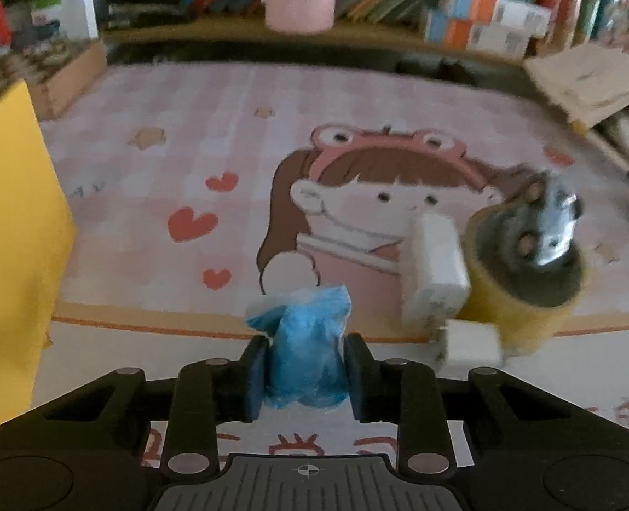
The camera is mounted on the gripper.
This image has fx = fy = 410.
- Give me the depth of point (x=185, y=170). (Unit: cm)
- 30.7 centimetres
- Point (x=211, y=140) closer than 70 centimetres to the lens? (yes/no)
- Yes
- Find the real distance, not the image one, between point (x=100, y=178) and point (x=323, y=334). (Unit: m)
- 0.253 metres
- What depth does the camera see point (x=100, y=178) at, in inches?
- 11.6 inches
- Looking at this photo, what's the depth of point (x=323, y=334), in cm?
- 13.6 centimetres
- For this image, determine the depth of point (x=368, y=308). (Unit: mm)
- 230 millimetres
